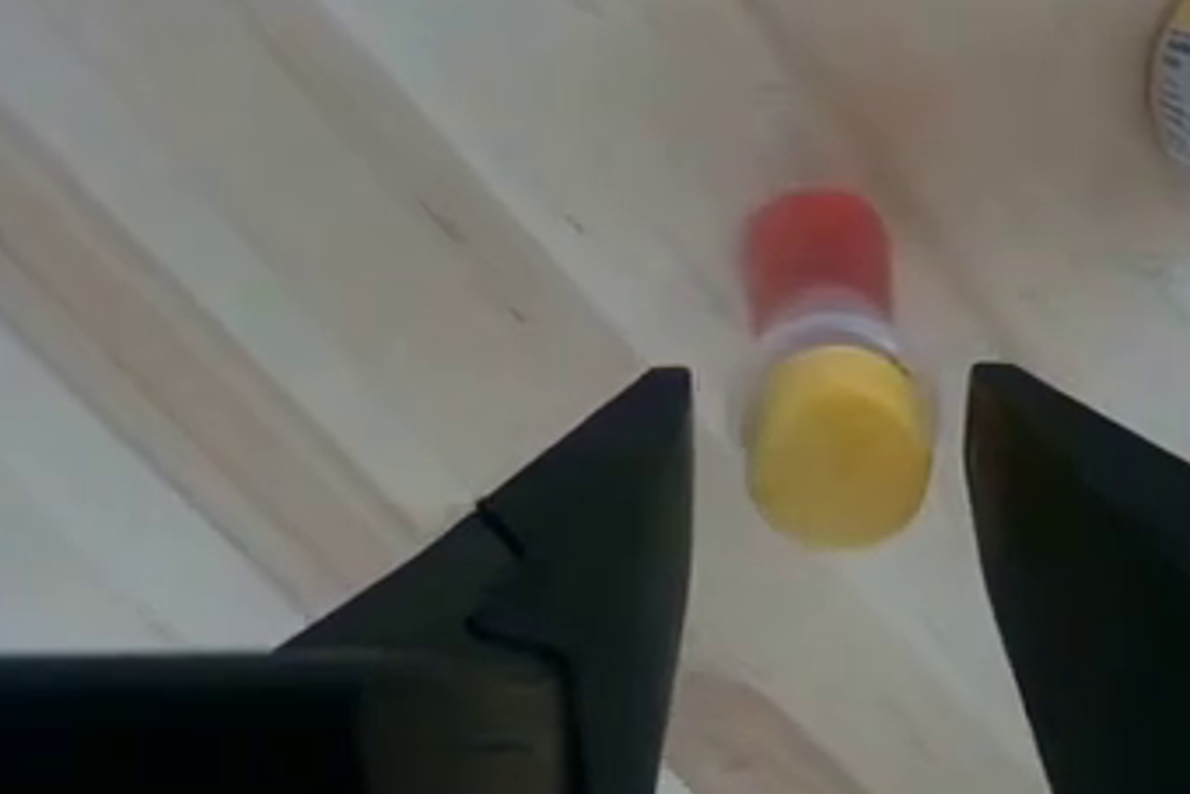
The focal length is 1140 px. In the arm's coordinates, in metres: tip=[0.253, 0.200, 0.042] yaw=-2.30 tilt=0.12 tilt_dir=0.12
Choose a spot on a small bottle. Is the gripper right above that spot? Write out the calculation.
Small bottle: pixel (827, 414)
Where the gripper would land: (859, 428)
Error right in the image ≈ -0.002 m
Error up in the image ≈ 0.007 m
Image right, in the arm's axes = (cos(yaw), sin(yaw)) = (cos(-2.30), sin(-2.30)) = (-0.666, -0.746)
Image up, in the arm's axes = (-sin(yaw), cos(yaw)) = (0.746, -0.666)
Move = error right × image right + error up × image up = -0.002 × (-0.666, -0.746) + 0.007 × (0.746, -0.666) = (0.007, -0.003) m
Target = tip + move = (0.253, 0.200) + (0.007, -0.003) = (0.260, 0.197) m
Distance to move = √(0.007² + (-0.003)²) = 0.008 m
Lined up (within 0.02 m)? 0.008 < 0.02, so yes
